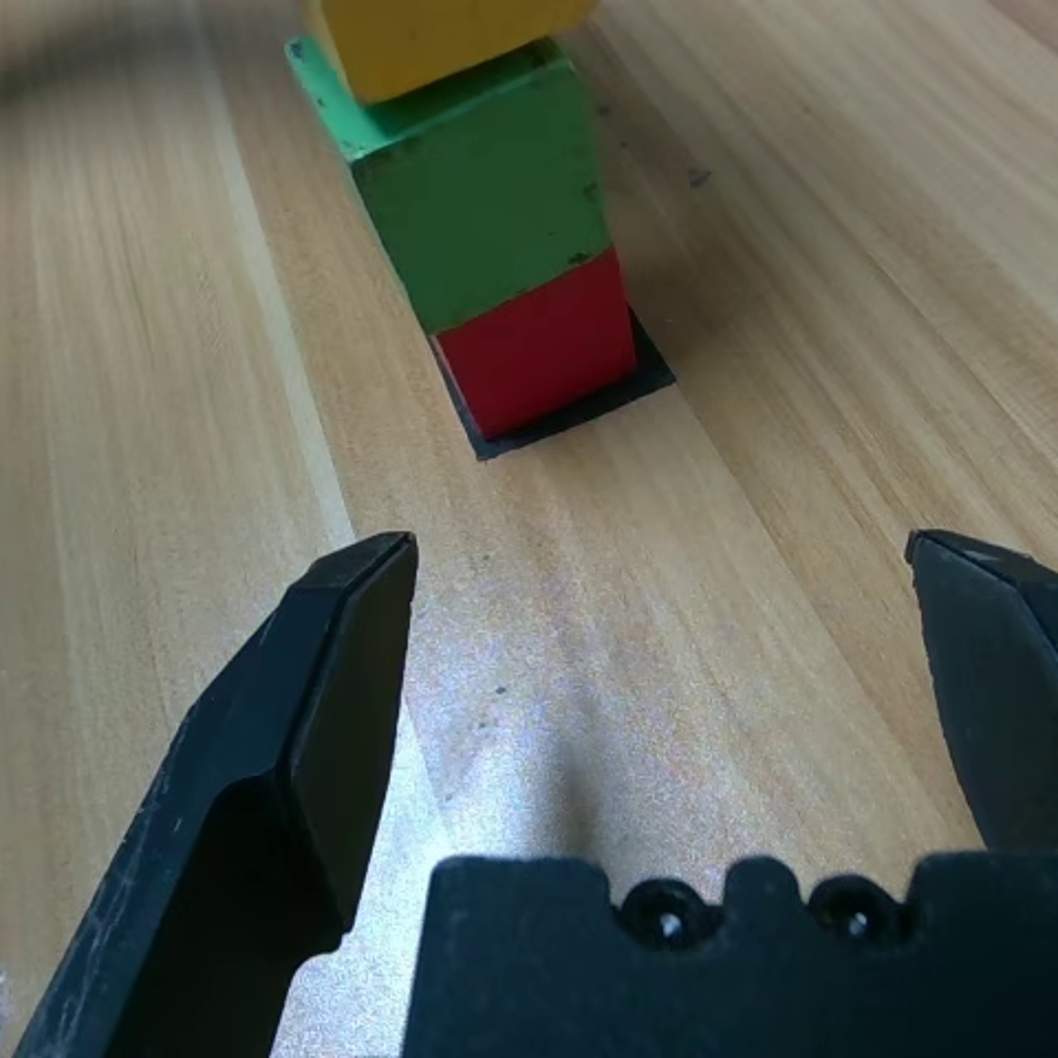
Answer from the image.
Suppose a leash fixed at the camera lets a toy go as far as the red block at (556, 342) at most. Could the toy get to the yellow block at (391, 45)?
Options: no | yes
Answer: yes
If something were placed exactly halfway between the red block at (556, 342) and the yellow block at (391, 45), would it appear to the left of the red block at (556, 342)?
Options: yes | no
Answer: yes
If a point cloud filter discards everything beyond a cutoff distance, which of the red block at (556, 342) or the yellow block at (391, 45) could survive while the other is cut?
Options: the yellow block | the red block
Answer: the yellow block
If the yellow block at (391, 45) stays put and the red block at (556, 342) is nudged so they separate, which way is the red block at (556, 342) nudged, right or left, as the camera sees it?
Options: right | left
Answer: right
